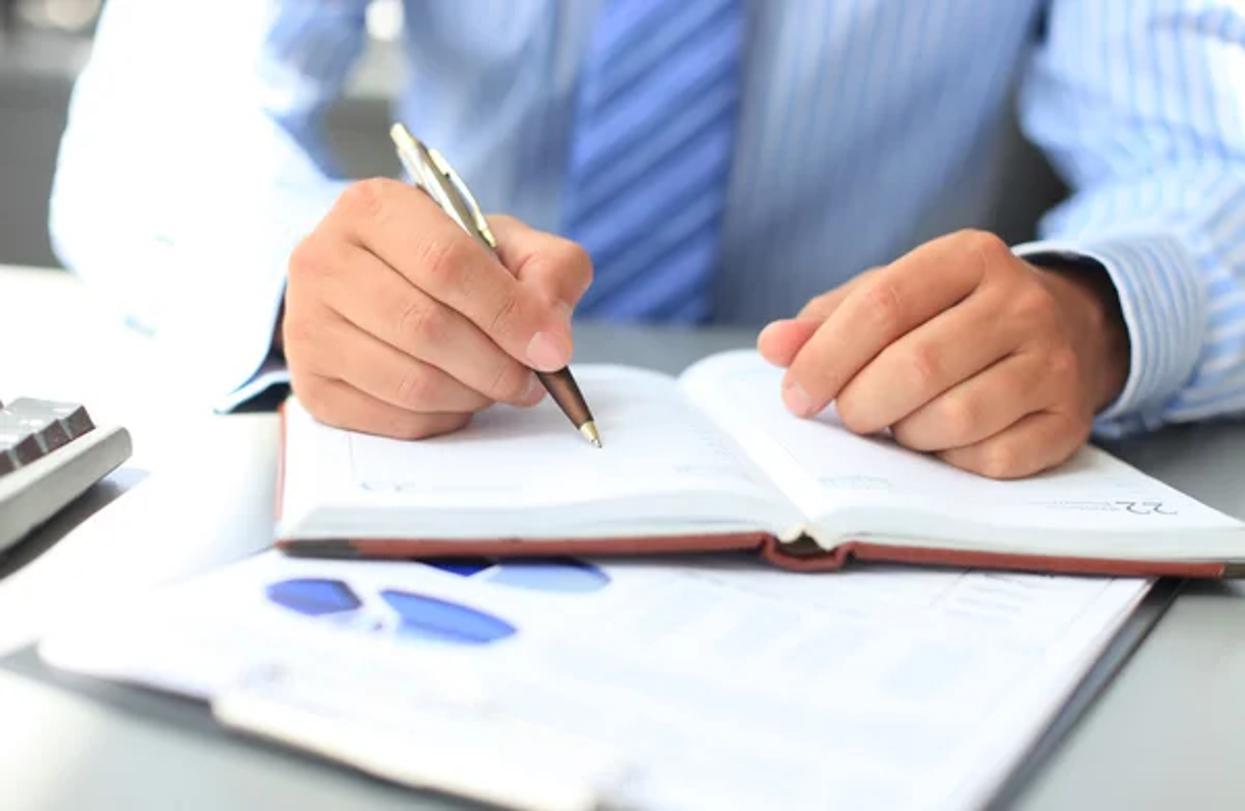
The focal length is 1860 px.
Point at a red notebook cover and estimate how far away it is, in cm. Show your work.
Pixel: (700, 546)
Edges: (277, 513), (1239, 571)
Apparent size = sqrt((1239 - 277)^2 + (571 - 513)^2) = 964 px
Actual size ≈ 26.7 cm
Depth = focal length * actual size / apparent size = 1860 * 26.7 / 964 = 51.5 cm
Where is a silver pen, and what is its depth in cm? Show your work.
Pixel: (482, 233)
Edges: (399, 125), (598, 444)
Apparent size = sqrt((598 - 399)^2 + (444 - 125)^2) = 376 px
Actual size ≈ 12.5 cm
Depth = focal length * actual size / apparent size = 1860 * 12.5 / 376 = 61.8 cm
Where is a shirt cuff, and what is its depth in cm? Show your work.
Pixel: (1146, 318)
Edges: (1127, 235), (1163, 424)
Apparent size = sqrt((1163 - 1127)^2 + (424 - 235)^2) = 192 px
Actual size ≈ 7.3 cm
Depth = focal length * actual size / apparent size = 1860 * 7.3 / 192 = 70.7 cm
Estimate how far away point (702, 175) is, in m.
0.895
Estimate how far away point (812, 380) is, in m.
0.608
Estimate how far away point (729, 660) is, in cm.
46.1
